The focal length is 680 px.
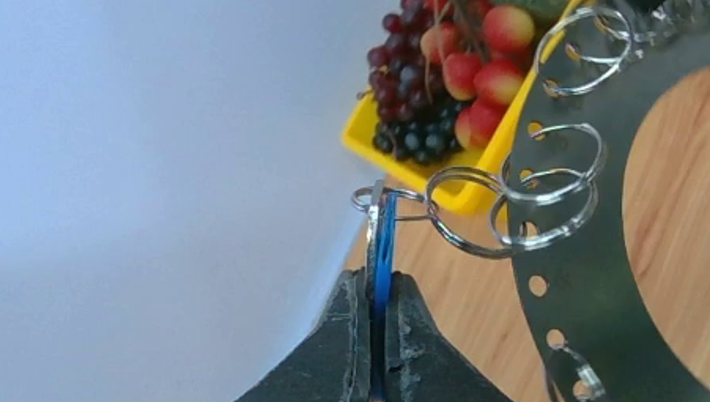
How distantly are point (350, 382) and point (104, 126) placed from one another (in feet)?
1.965

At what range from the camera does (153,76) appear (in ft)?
2.115

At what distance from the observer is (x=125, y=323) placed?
2.204 feet

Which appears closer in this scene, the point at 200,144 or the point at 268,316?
the point at 200,144

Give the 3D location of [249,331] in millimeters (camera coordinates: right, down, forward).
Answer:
(-111, 139, 729)

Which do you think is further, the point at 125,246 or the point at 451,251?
the point at 125,246

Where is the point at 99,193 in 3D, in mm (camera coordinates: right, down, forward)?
(-236, -7, 642)

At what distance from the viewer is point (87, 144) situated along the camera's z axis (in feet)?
2.070

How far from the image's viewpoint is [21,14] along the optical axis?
591mm

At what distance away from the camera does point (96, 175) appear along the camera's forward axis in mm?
639

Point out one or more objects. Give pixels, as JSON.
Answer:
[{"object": "blue-headed key", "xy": [383, 246]}, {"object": "keyring", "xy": [543, 240]}]

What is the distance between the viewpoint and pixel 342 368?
9.2 centimetres

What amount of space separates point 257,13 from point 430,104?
7.78 inches

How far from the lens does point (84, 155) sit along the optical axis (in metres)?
0.631

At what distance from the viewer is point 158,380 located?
696 mm

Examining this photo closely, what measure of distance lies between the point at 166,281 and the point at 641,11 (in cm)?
60.9

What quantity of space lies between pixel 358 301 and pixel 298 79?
602 millimetres

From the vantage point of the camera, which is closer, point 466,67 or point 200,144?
point 466,67
